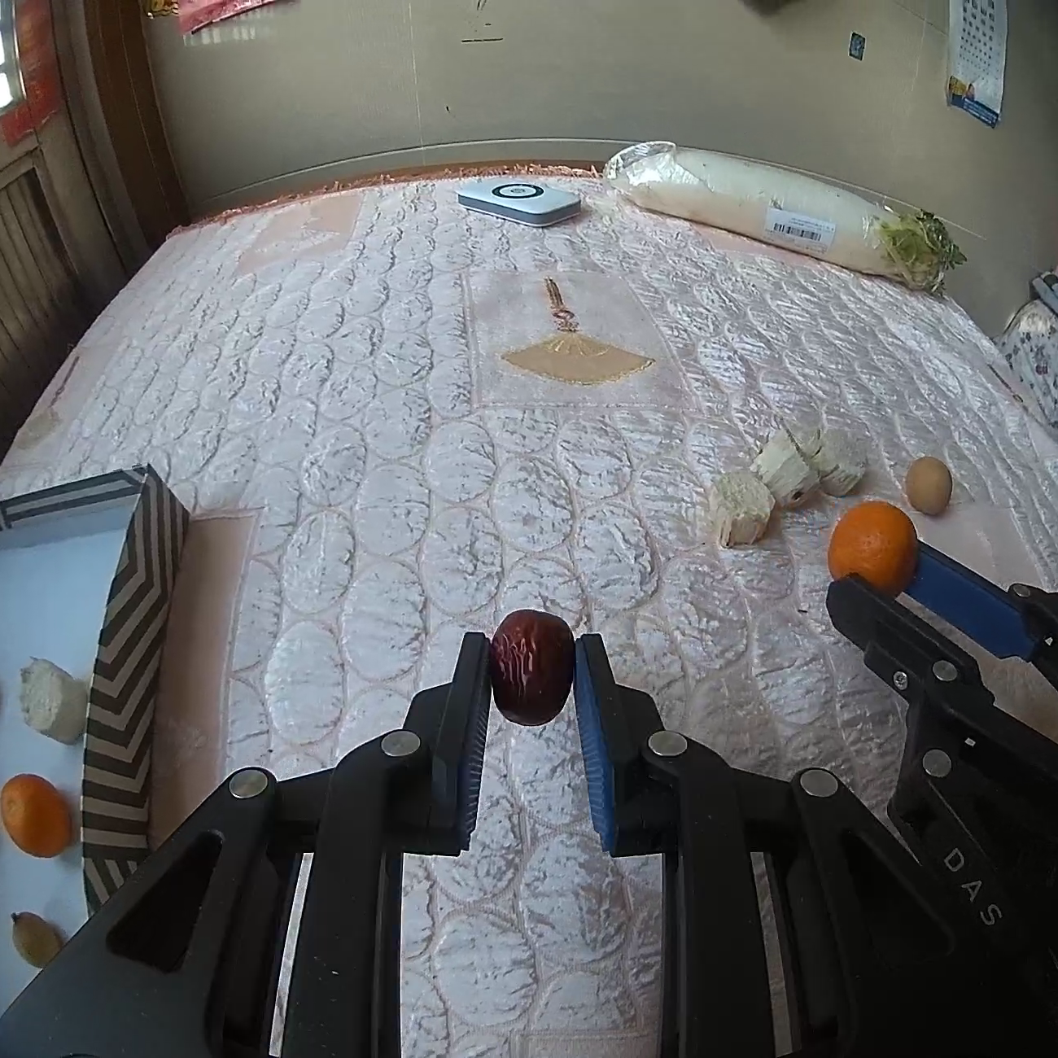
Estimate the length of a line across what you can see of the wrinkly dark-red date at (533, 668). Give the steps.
True size ≈ 2.9 cm
Edge pixels: (533, 609), (533, 727)
Size in the image = 727 - 609 = 118 px
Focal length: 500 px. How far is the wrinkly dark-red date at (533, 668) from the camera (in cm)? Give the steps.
Distance from the camera = focal length · true size / size in the image = 500 · 2.9 / 118 = 12.3 cm
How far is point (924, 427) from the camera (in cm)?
22.6
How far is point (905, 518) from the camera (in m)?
0.120
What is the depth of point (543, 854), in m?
0.126
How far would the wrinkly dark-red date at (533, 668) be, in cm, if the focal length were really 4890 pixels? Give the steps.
Distance from the camera = focal length · true size / size in the image = 4890 · 2.9 / 118 = 120.2 cm
